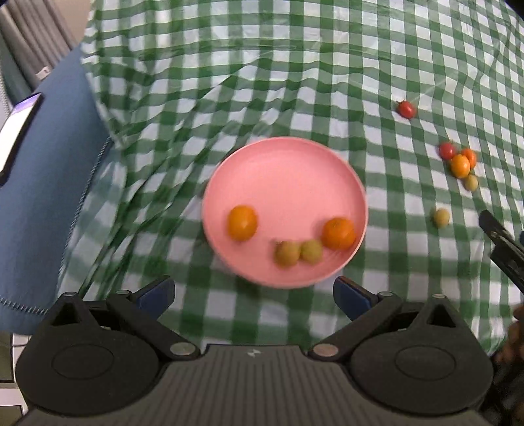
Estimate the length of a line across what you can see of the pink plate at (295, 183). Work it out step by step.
Physical size ≈ 19.7 cm
Opposite edges: (205, 191), (364, 234)
Size in the image = √((364 - 205)² + (234 - 191)²) = 165 px
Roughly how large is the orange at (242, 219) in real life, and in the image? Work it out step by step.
Physical size ≈ 4.1 cm
Opposite edges: (242, 205), (242, 241)
Size in the image = 241 - 205 = 36 px
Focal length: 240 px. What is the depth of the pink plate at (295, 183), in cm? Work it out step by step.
Depth = focal length × physical size / size in the image = 240 × 19.7 / 165 = 28.7 cm
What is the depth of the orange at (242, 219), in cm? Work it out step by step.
Depth = focal length × physical size / size in the image = 240 × 4.1 / 36 = 27.3 cm
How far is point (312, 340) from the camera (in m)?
0.237
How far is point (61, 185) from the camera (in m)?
0.251
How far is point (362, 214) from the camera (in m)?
0.273
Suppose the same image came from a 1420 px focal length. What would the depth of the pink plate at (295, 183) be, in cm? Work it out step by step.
Depth = focal length × physical size / size in the image = 1420 × 19.7 / 165 = 169.5 cm
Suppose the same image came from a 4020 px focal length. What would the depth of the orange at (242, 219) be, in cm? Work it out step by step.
Depth = focal length × physical size / size in the image = 4020 × 4.1 / 36 = 457.8 cm
